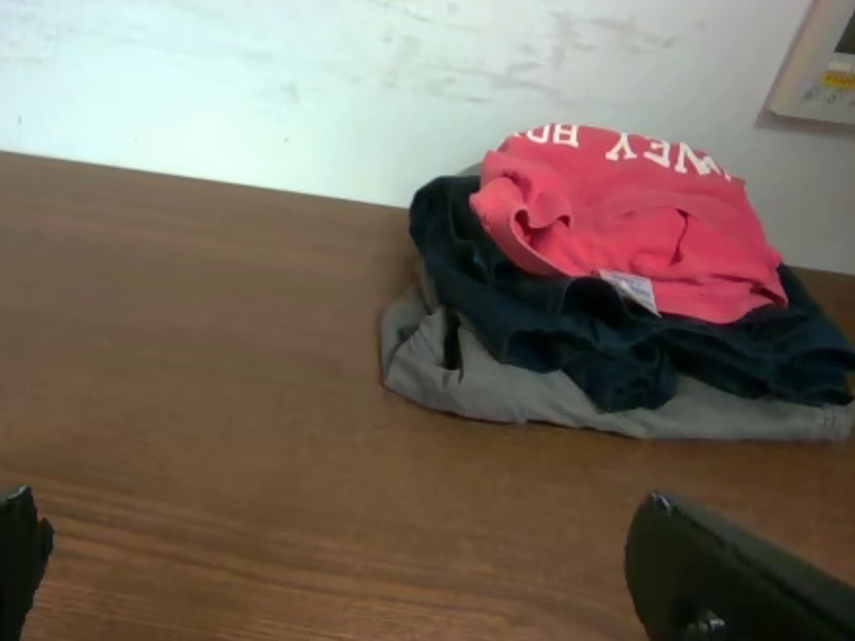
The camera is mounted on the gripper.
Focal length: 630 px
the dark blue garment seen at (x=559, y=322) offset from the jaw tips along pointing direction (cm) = 24
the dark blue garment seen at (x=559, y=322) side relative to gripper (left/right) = right
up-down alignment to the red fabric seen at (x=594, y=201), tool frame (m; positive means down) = 0.05
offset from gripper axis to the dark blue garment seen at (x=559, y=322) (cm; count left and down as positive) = [-12, 9]
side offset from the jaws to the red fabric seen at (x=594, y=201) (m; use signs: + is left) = -0.17
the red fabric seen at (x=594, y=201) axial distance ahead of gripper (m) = 0.33
